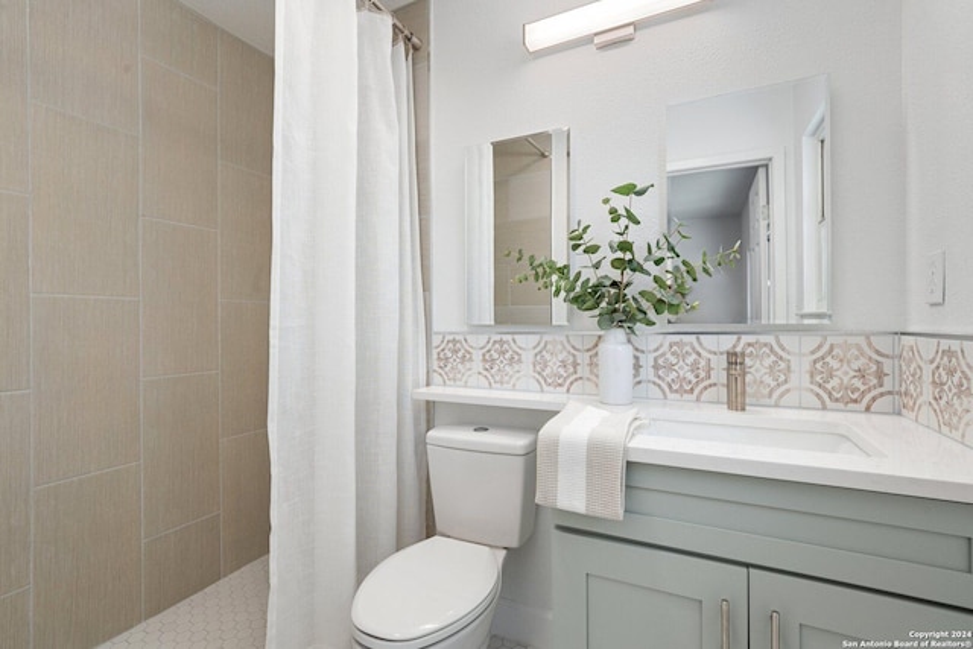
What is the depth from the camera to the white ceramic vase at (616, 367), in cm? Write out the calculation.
Edge pixels: (616, 328), (616, 405)
Physical size parallel to the image plane ≈ 22.7 cm
Size in pixels = 405 - 328 = 77 px
Focal length ≈ 460 px
Depth = focal length × physical size / size in pixels = 460 × 22.7 / 77 = 135.6 cm
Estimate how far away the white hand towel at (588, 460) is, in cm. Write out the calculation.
Edge pixels: (590, 402), (590, 516)
Physical size parallel to the image plane ≈ 24.9 cm
Size in pixels = 516 - 402 = 114 px
Depth = focal length × physical size / size in pixels = 460 × 24.9 / 114 = 100.5 cm
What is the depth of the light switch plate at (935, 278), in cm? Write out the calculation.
Edge pixels: (936, 251), (935, 306)
Physical size parallel to the image plane ≈ 12.6 cm
Size in pixels = √((936 - 935)² + (306 - 251)²) = 55 px
Depth = focal length × physical size / size in pixels = 460 × 12.6 / 55 = 105.4 cm
